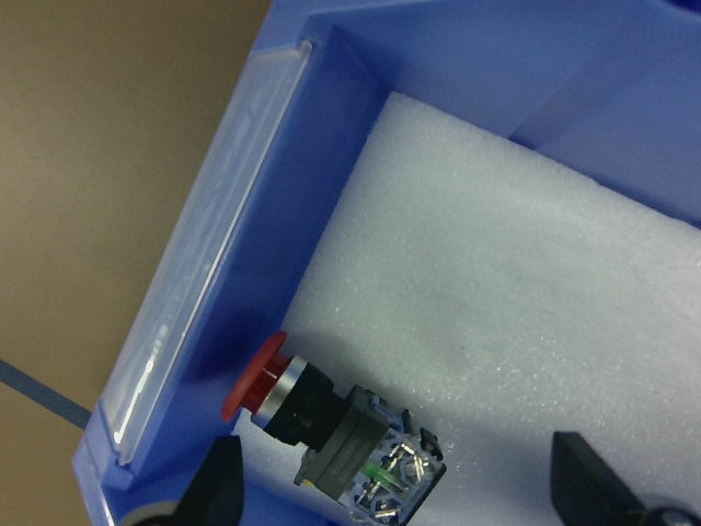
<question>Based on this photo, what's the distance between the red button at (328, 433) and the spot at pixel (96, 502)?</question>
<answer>Just about 83 mm.</answer>
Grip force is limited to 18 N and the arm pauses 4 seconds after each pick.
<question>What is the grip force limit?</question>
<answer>18 N</answer>
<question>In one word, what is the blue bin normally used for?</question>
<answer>Storage</answer>
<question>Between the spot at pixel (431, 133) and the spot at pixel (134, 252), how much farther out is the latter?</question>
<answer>It's 33 mm deeper.</answer>
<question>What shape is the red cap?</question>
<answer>The red cap is round and flared, like a mushroom head.</answer>
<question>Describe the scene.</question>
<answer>A blue plastic bin lined with white foam sits on a brown surface. A push-button switch with a red cap and a black body lies on the foam near one end of the bin. Dark gripper fingers show at the bottom edge of the photo.</answer>
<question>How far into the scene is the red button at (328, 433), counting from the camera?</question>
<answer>About 184 mm.</answer>
